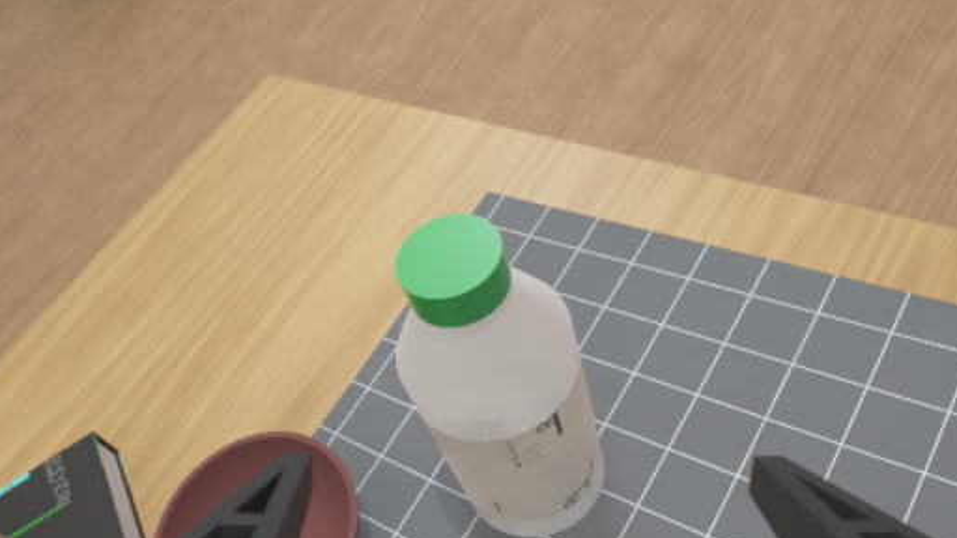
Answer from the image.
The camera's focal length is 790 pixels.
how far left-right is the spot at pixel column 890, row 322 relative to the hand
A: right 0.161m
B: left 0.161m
A
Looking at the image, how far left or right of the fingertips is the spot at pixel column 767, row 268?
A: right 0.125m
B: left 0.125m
A
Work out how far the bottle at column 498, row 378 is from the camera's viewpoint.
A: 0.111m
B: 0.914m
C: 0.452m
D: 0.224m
D
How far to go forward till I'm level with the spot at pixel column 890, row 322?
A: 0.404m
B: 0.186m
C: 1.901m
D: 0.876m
B
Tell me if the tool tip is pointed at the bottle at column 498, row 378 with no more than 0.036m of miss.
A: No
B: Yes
B
